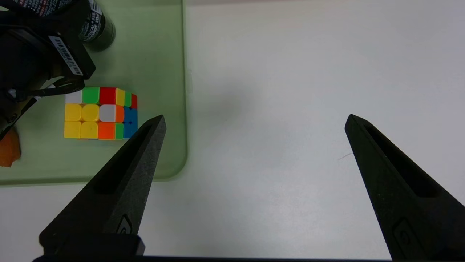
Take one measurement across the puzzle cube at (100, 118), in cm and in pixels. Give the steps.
Actual span ≈ 5.5 cm
Edge pixels: (100, 139), (102, 87)
Span in the image = √((102 − 100)² + (139 − 87)²) = 52 px
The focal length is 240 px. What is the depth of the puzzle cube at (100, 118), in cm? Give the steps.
Depth = focal length × actual span / span in the image = 240 × 5.5 / 52 = 25.4 cm
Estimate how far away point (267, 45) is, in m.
0.31
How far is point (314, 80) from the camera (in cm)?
30.6
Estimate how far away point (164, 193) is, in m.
0.30
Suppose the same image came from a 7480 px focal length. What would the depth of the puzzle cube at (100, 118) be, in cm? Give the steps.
Depth = focal length × actual span / span in the image = 7480 × 5.5 / 52 = 791.2 cm
